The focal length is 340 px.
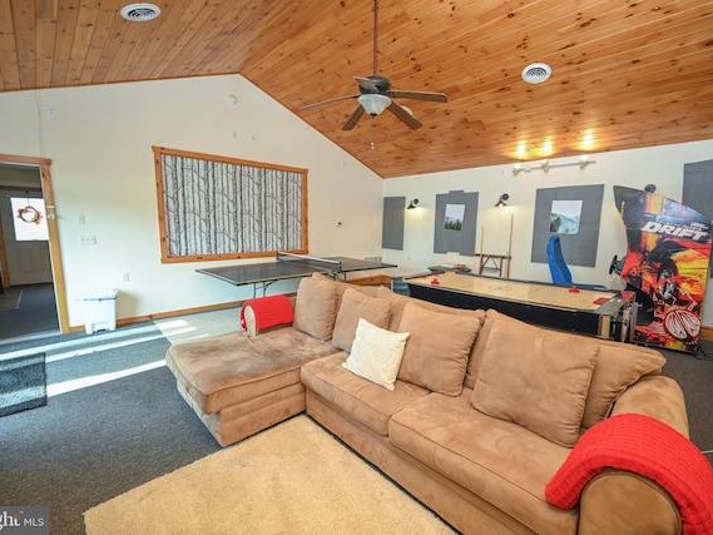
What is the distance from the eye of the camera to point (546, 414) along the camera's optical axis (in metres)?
1.58

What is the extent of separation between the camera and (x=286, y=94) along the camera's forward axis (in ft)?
18.6

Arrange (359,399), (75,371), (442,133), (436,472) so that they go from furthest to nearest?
(442,133) → (75,371) → (359,399) → (436,472)

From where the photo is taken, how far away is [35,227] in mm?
7022

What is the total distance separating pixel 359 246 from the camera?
25.8ft

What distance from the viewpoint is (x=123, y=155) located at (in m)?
4.63

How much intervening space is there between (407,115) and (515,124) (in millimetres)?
2571

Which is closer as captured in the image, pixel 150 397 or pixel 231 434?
pixel 231 434

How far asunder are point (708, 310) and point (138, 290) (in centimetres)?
770

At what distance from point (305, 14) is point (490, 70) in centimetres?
219

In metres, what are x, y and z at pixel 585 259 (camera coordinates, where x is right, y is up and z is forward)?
(3.62, 0.12, 5.19)

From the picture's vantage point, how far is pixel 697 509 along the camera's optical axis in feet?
3.10

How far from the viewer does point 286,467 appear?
2.06 m

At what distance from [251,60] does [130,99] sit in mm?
1733

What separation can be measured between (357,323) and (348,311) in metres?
0.17

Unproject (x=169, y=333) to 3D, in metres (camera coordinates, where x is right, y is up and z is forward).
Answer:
(-2.42, -0.86, 4.42)

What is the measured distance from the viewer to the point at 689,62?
121 inches

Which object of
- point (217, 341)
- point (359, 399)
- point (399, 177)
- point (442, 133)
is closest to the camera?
point (359, 399)

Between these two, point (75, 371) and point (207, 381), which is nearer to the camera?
point (207, 381)

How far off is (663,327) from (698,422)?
5.42 ft

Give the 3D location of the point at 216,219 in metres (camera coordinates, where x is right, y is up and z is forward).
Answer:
(-2.29, 0.78, 5.53)

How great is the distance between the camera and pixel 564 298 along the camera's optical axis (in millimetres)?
3345
